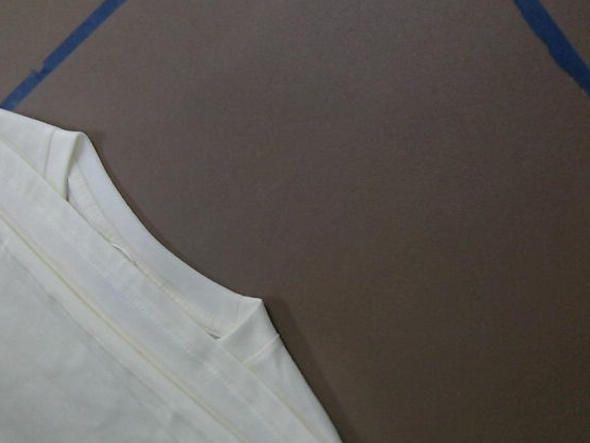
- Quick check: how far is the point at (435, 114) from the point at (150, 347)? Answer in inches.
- Roughly 8.7 in.
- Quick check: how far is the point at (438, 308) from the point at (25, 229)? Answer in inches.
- Roughly 10.7 in.
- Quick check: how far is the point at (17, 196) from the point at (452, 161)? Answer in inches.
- Roughly 11.1 in.
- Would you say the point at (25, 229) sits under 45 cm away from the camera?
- yes
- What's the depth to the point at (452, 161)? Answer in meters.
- Its depth is about 0.251 m.
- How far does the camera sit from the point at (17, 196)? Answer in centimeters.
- Close to 33.3 cm.
